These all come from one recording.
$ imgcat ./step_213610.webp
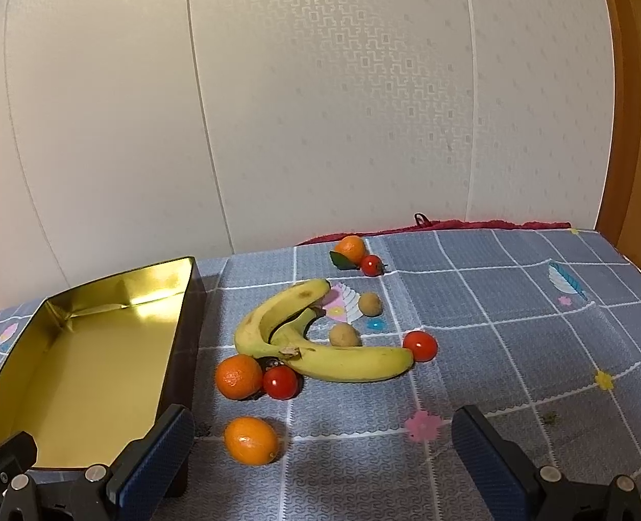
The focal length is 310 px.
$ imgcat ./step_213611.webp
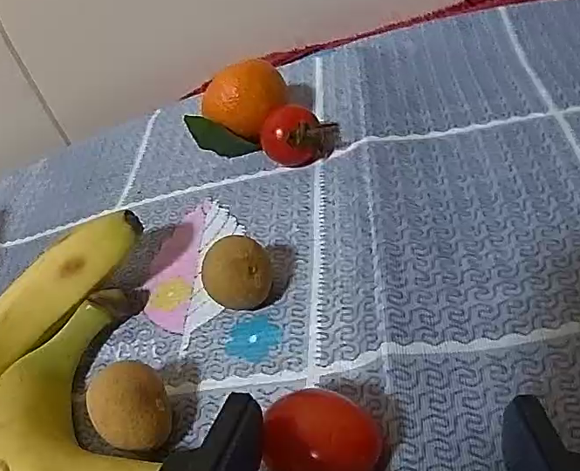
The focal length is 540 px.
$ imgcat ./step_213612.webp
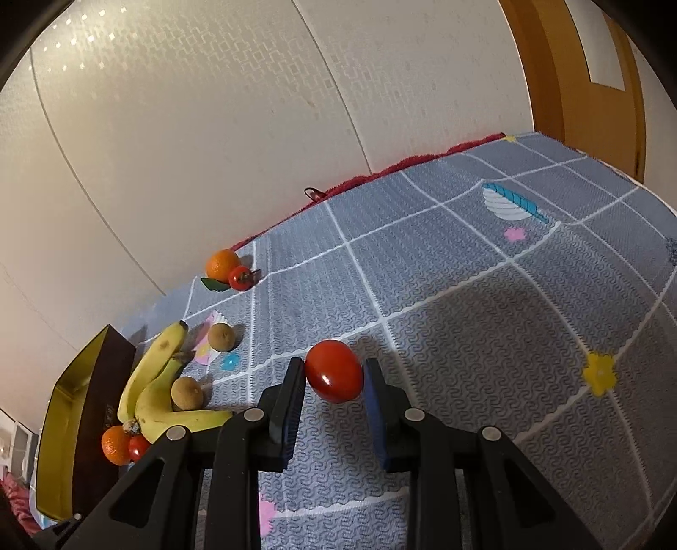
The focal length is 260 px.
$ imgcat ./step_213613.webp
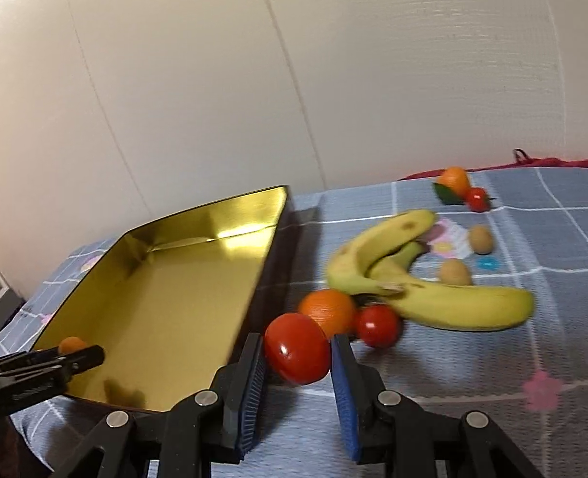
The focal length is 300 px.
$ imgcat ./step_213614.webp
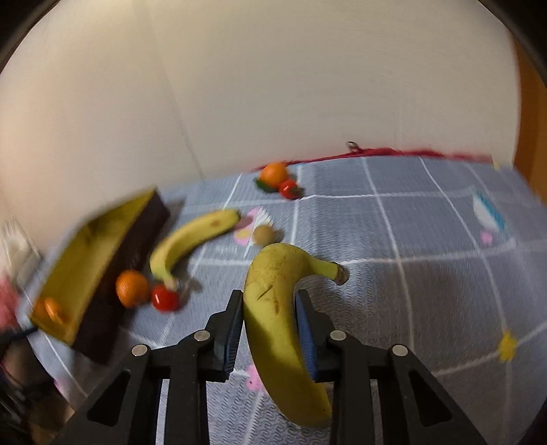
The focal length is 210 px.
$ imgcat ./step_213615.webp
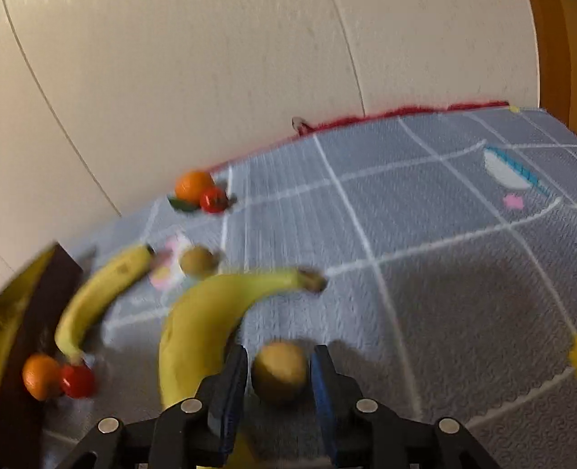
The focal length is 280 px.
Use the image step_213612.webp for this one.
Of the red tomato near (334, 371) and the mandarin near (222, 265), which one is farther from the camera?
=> I'd go with the mandarin.
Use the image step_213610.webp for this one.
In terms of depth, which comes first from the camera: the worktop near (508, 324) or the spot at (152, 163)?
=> The worktop near (508, 324), I think.
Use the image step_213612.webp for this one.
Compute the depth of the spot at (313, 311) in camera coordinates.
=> The depth is 20.5 cm.
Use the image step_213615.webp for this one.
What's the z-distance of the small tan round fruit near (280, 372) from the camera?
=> Approximately 10.5 cm.
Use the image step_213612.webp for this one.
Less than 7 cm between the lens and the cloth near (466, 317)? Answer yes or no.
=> No
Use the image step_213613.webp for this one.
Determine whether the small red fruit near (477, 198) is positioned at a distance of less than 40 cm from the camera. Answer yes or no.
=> Yes
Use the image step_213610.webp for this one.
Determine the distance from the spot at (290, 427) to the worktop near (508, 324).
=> roughly 24.8 cm
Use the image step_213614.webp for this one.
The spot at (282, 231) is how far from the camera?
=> It's about 24.1 cm away.
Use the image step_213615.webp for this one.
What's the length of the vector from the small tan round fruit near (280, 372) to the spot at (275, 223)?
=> Around 13.6 cm, point to point.
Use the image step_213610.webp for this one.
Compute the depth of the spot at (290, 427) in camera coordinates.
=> The spot at (290, 427) sits about 21.9 cm away.
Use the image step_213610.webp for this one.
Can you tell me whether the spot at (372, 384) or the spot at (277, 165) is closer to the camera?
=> The spot at (372, 384) is closer to the camera.
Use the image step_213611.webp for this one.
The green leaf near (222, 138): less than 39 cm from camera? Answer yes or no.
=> Yes
